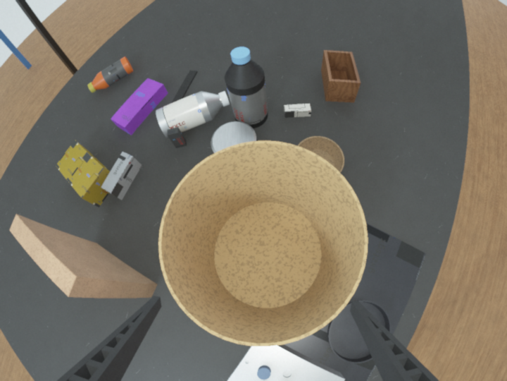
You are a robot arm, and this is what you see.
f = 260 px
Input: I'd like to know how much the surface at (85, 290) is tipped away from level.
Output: Around 90 degrees
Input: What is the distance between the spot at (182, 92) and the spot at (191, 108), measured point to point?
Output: Around 4.9 in
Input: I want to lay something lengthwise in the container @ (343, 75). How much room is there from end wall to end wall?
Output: Around 3.4 in
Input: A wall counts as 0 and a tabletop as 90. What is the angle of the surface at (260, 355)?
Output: Around 90 degrees
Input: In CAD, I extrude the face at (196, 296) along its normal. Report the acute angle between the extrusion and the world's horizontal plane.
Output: Around 8 degrees
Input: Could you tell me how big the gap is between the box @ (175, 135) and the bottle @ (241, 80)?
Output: Around 4.3 in
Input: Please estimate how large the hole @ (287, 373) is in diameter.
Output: Around 0.5 in
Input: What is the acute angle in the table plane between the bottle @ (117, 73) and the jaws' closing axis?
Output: Around 31 degrees
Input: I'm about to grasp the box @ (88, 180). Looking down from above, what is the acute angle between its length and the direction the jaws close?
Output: Around 34 degrees
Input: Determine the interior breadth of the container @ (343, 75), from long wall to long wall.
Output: Around 2.1 in
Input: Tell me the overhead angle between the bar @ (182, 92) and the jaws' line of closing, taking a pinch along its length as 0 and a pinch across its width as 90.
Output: Around 75 degrees
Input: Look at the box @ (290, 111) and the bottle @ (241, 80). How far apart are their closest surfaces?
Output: Around 1.3 in
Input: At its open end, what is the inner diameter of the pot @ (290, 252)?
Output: Around 8.9 in
